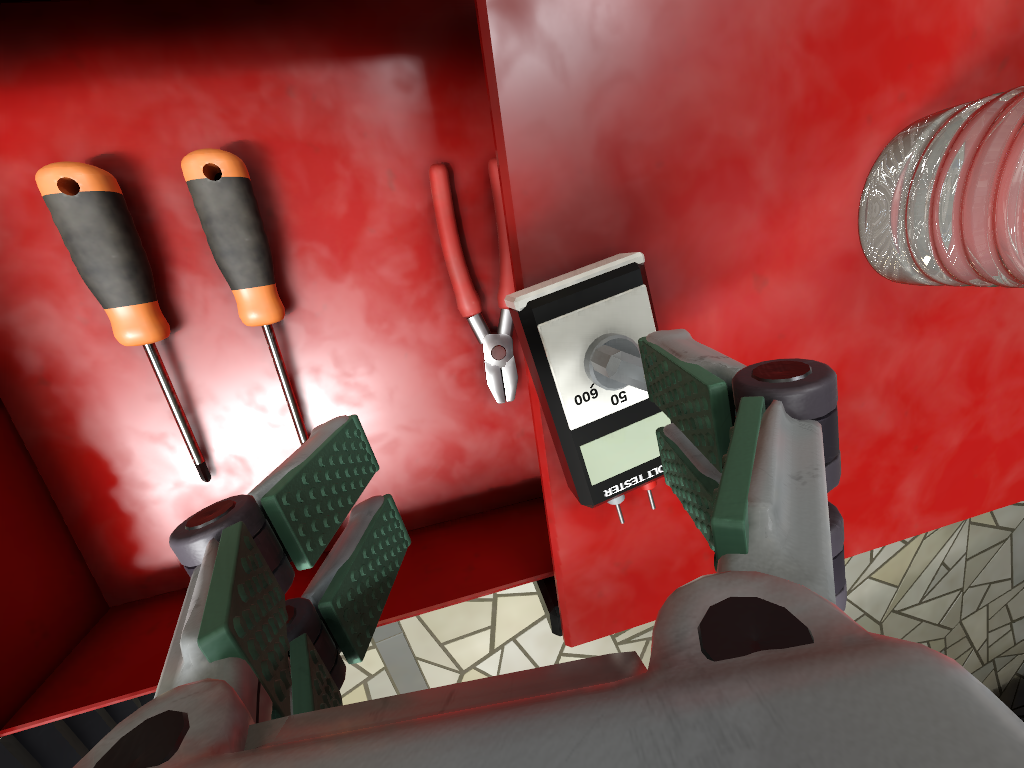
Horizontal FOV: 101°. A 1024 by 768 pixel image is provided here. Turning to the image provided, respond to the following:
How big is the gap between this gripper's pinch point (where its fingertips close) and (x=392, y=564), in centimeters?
4.9

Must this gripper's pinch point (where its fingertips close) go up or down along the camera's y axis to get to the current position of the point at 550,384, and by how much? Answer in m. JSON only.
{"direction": "up", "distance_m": 0.023}

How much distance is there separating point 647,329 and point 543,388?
0.052 meters

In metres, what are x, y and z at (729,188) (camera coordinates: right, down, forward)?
(0.108, -0.097, 0.209)

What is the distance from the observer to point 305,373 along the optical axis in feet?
0.993

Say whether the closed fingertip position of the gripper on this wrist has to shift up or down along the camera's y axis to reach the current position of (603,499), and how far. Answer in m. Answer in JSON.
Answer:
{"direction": "down", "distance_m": 0.032}

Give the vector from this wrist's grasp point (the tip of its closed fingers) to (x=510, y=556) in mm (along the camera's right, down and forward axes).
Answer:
(-2, 101, 178)

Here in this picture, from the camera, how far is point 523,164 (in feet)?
0.606

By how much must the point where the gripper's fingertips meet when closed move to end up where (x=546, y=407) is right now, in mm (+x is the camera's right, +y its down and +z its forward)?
(15, -13, 71)

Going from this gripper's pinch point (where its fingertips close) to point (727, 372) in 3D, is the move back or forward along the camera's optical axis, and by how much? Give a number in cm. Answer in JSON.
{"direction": "back", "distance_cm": 4.1}

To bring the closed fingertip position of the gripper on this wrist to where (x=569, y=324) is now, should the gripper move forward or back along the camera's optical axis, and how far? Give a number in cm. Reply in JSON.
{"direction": "forward", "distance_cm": 4.9}

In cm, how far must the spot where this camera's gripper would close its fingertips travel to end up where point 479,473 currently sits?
23.3

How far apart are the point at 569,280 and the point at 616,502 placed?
0.116 m

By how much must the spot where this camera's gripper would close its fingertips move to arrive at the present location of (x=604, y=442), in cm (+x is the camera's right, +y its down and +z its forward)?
(4.2, 0.4, 6.9)

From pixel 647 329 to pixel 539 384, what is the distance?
5.3 cm

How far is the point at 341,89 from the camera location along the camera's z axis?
265 mm

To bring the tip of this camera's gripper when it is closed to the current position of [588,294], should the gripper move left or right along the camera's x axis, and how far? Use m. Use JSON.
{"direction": "right", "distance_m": 0.031}

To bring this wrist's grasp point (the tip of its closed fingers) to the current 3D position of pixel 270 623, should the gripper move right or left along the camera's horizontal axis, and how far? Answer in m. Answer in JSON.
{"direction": "left", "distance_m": 0.041}

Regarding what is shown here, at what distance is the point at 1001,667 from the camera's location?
85.67 inches

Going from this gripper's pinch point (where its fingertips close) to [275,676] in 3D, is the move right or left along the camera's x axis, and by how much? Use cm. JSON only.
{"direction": "left", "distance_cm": 3.6}
